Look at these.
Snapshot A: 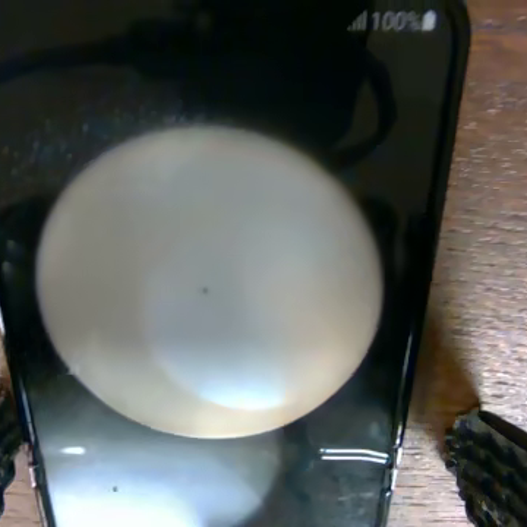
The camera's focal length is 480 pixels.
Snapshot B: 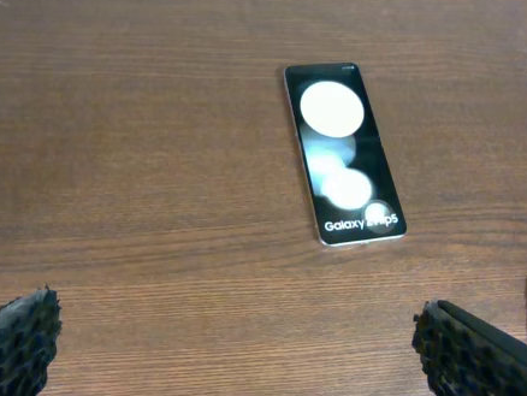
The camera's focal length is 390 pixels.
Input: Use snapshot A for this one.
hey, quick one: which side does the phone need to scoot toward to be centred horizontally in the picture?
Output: right
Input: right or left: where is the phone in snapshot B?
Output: right
